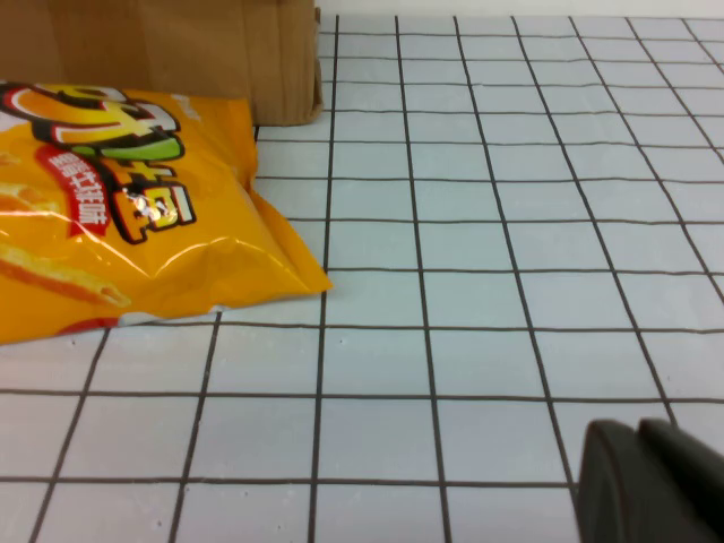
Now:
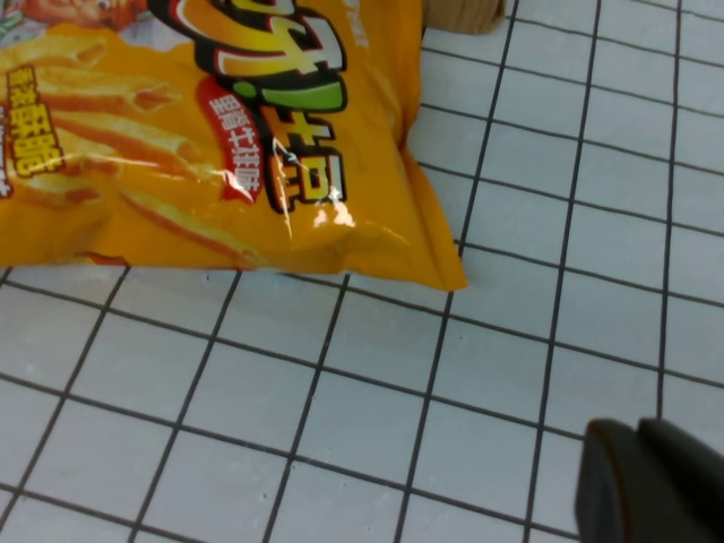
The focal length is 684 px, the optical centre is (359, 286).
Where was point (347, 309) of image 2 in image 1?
[223, 339]
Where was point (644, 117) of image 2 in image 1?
[460, 155]
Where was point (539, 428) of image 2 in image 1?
[432, 398]
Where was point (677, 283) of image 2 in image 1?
[524, 262]
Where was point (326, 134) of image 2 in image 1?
[167, 173]
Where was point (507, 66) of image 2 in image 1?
[336, 141]
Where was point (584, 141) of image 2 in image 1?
[415, 180]
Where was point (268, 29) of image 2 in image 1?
[102, 108]
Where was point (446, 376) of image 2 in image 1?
[332, 375]
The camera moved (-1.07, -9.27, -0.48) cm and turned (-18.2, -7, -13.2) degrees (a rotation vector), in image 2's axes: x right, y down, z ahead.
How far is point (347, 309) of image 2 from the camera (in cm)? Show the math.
Same point in image 1: (223, 339)
Lens distortion: small
With the camera's turn undone = (223, 339) rotated by (18.2, 7, 13.2) degrees = (322, 97)
Parallax in y = 97 − 309 = -212 px
Pixels from centre = 97 − 286 = -189 px
Depth = (focal length × move down − pixels from centre × move ahead) / parallax = (684 × (-9.27) − (-189) × (-0.48)) / (-212) = (-6340.68 − 90.72) / (-212) = -6431.4 / (-212) = 30.3 cm
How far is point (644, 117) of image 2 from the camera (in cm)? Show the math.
Same point in image 1: (460, 155)
Lens distortion: small
With the camera's turn undone = (460, 155) rotated by (18.2, 7, 13.2) degrees = (624, -57)
Parallax in y = -57 − 117 = -174 px
Pixels from centre = -57 − 286 = -343 px
Depth = (focal length × move down − pixels from centre × move ahead) / parallax = (684 × (-9.27) − (-343) × (-0.48)) / (-174) = (-6340.68 − 164.64) / (-174) = -6505.32 / (-174) = 37.4 cm
